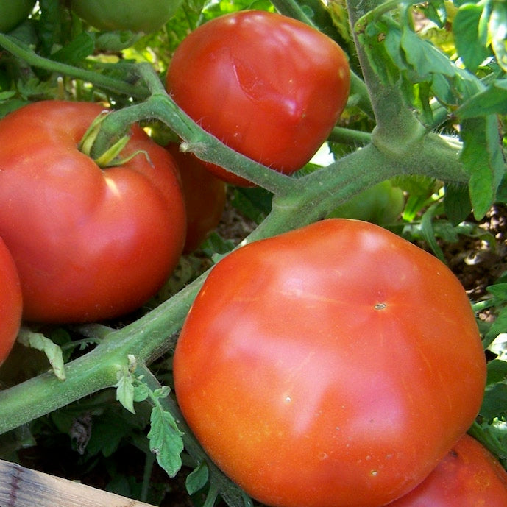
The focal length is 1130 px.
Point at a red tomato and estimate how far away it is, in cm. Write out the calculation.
Pixel: (262, 87)
Opposite edges: (175, 54), (338, 115)
Size in the image = sqrt((338 - 175)**2 + (115 - 54)**2) = 174 px
True size ~ 6.8 cm
Depth = focal length * true size / size in the image = 1130 * 6.8 / 174 = 44.2 cm
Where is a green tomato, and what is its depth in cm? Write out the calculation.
Pixel: (373, 204)
Opposite edges: (328, 215), (404, 198)
Size in the image = sqrt((404 - 328)**2 + (215 - 198)**2) = 78 px
True size ~ 3.8 cm
Depth = focal length * true size / size in the image = 1130 * 3.8 / 78 = 55.1 cm
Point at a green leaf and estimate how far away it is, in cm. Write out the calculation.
Pixel: (483, 161)
Opposite edges: (481, 118), (483, 215)
Size in the image = sqrt((483 - 481)**2 + (215 - 118)**2) = 97 px
True size ~ 3.3 cm
Depth = focal length * true size / size in the image = 1130 * 3.3 / 97 = 38.4 cm
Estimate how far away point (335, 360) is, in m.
0.374
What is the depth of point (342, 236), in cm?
40.5
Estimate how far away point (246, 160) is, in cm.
43.7
